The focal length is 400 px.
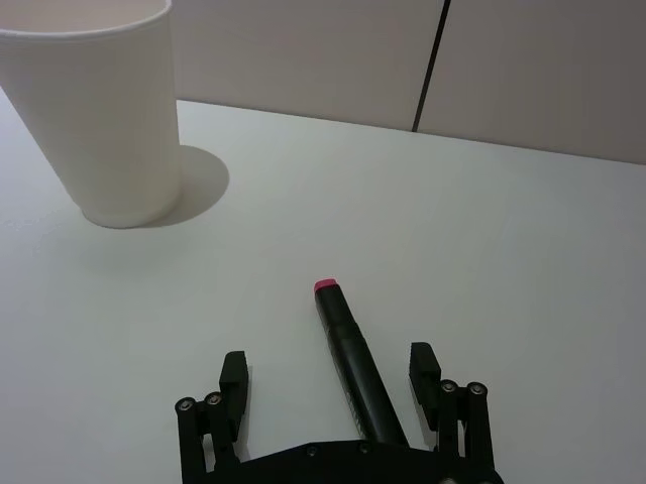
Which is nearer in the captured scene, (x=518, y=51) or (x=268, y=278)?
(x=268, y=278)

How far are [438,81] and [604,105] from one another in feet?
0.443

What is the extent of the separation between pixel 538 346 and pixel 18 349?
270 mm

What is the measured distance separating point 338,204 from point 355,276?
0.064 meters

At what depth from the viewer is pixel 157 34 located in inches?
7.43

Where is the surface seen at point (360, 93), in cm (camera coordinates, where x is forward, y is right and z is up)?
(34.7, 3.5, 13.1)

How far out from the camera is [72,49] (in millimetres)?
168

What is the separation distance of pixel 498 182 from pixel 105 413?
0.290 metres

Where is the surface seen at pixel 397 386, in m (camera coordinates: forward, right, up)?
(0.193, 0.037, -0.070)

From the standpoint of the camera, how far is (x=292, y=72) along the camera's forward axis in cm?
34.2

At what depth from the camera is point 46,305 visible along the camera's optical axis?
0.219 m

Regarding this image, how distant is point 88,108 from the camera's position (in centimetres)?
18.9

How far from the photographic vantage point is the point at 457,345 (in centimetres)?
20.8

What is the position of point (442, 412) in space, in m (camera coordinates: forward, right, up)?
(0.142, 0.044, -0.061)

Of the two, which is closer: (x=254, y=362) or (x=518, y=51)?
(x=254, y=362)

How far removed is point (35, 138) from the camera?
0.208m

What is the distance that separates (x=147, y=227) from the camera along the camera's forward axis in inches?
10.28

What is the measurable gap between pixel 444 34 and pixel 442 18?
12mm

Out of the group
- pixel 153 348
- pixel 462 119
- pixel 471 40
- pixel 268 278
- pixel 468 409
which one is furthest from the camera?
pixel 462 119

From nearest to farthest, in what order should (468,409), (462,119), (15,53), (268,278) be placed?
(468,409) → (15,53) → (268,278) → (462,119)

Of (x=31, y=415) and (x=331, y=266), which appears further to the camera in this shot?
(x=331, y=266)

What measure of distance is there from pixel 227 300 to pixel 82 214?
12.8cm

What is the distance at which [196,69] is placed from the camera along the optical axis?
35.4cm
